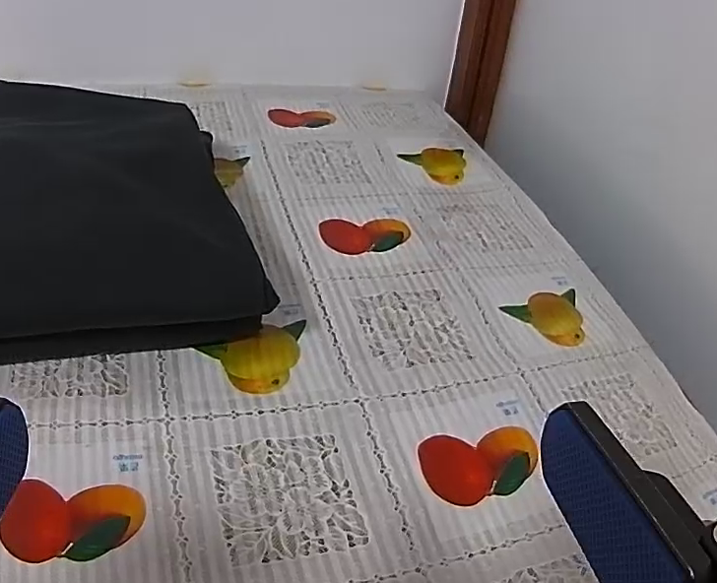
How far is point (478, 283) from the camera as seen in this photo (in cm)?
52.3

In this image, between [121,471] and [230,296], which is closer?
[121,471]

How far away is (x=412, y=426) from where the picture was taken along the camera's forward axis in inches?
15.41

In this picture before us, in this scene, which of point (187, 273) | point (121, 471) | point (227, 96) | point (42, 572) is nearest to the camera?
point (42, 572)

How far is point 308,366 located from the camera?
414 millimetres

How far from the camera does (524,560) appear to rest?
32.0cm

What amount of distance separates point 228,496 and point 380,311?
199mm

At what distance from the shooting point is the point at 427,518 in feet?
1.113

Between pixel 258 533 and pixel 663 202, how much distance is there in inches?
19.67

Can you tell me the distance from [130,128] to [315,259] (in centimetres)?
20.1

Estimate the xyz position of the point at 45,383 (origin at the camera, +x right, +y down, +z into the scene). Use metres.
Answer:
(-0.200, 0.064, 0.353)

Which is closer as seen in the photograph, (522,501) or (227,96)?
(522,501)

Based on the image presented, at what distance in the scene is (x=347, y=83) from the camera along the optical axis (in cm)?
81.0

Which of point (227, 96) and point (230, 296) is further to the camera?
point (227, 96)

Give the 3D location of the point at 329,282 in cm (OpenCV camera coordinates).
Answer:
(-2.3, -0.7, 49.0)

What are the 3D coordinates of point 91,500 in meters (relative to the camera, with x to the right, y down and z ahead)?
(-0.145, 0.121, 0.302)

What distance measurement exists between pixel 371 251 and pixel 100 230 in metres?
0.237

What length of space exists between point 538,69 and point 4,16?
2.260ft

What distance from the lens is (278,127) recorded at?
684 mm

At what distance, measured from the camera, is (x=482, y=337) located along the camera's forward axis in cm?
47.1

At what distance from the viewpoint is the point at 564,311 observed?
1.683 ft

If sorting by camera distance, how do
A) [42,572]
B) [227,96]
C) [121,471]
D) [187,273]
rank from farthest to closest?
1. [227,96]
2. [187,273]
3. [121,471]
4. [42,572]

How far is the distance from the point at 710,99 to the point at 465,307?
1.022 feet
